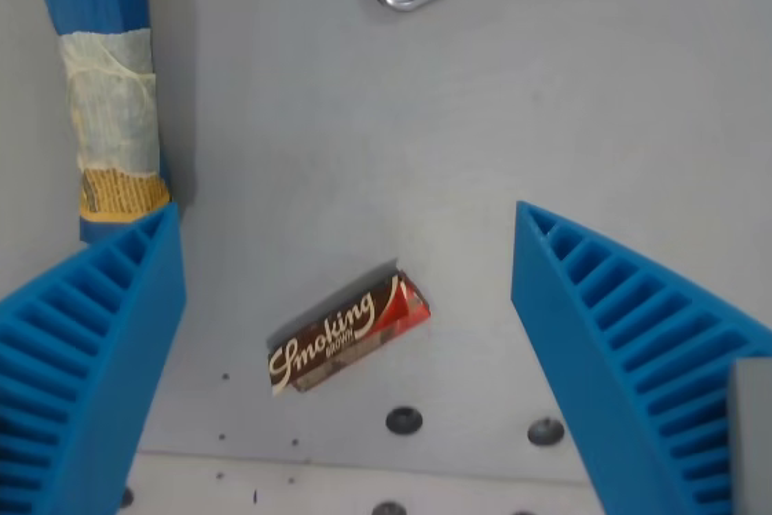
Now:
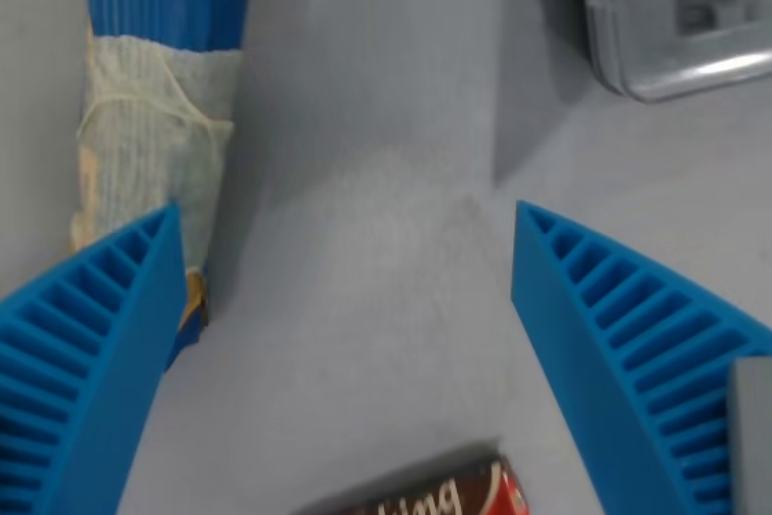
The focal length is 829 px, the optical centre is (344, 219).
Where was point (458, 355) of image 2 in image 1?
[352, 206]
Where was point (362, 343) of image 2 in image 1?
[286, 209]
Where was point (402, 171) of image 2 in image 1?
[281, 86]
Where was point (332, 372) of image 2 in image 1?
[271, 232]
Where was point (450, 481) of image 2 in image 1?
[367, 293]
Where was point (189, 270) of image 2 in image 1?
[149, 176]
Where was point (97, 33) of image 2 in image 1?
[59, 34]
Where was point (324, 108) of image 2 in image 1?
[219, 54]
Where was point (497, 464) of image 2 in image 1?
[396, 276]
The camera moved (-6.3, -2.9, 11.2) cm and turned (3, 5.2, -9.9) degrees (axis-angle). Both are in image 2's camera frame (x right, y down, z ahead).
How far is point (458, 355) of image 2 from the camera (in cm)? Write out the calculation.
In image 1: (352, 206)
Lens distortion: small
Without the rotation = (352, 206) rotated by (-3, -5.2, 9.9) degrees = (275, 244)
Parallax in x = 275 − 458 = -183 px
Pixels from centre = 275 − 344 = -69 px
Depth = (focal length × move right − pixels from centre × move ahead) ÷ parallax = (829 × (-6.3) − (-69) × 11.2) ÷ (-183) = (-5222.7 − (-772.8)) ÷ (-183) = -4449.9 ÷ (-183) = 24.3 cm
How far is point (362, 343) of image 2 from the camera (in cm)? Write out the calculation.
In image 1: (286, 209)
Lens distortion: small
Without the rotation = (286, 209) rotated by (-3, -5.2, 9.9) degrees = (209, 236)
Parallax in x = 209 − 362 = -153 px
Pixels from centre = 209 − 344 = -135 px
Depth = (focal length × move right − pixels from centre × move ahead) ÷ parallax = (829 × (-6.3) − (-135) × 11.2) ÷ (-153) = (-5222.7 − (-1512)) ÷ (-153) = -3710.7 ÷ (-153) = 24.3 cm
